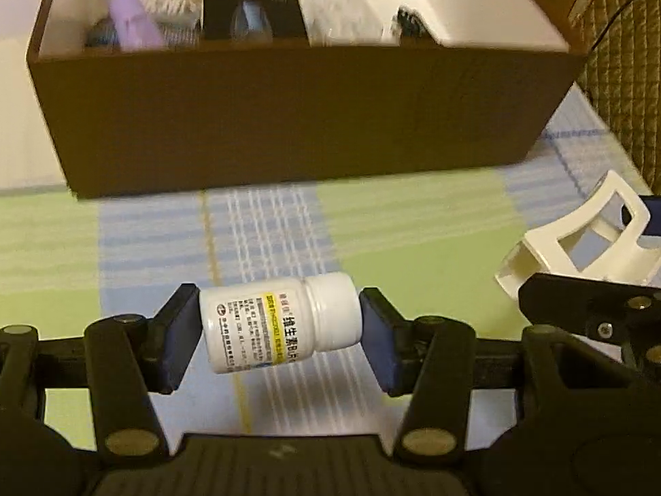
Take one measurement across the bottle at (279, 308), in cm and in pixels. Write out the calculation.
True size ~ 2.4 cm
Edge pixels: (275, 279), (288, 361)
Size in pixels = sqrt((288 - 275)**2 + (361 - 279)**2) = 83 px
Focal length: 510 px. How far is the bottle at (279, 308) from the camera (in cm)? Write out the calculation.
Distance from the camera = focal length * true size / size in pixels = 510 * 2.4 / 83 = 14.7 cm
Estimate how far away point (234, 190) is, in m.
0.338
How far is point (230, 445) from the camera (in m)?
0.060
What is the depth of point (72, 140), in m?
0.273
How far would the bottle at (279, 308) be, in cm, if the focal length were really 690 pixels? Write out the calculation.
Distance from the camera = focal length * true size / size in pixels = 690 * 2.4 / 83 = 20.0 cm
